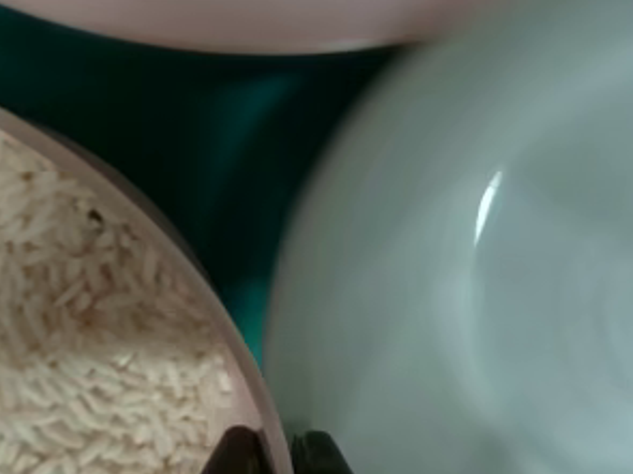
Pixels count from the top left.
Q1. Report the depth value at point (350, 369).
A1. The distance between the lens and point (350, 369) is 4.9in.

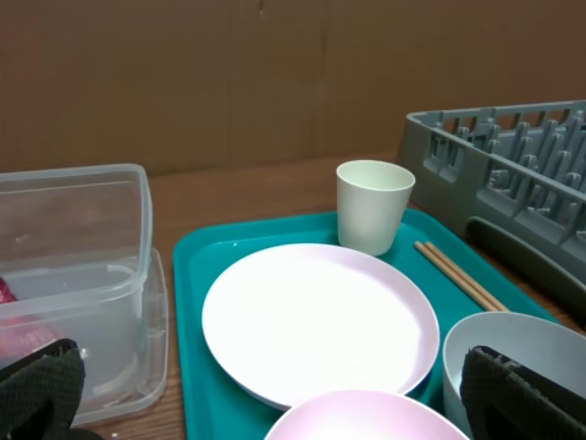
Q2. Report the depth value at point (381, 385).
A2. The distance between the lens and point (381, 385) is 11.2in.

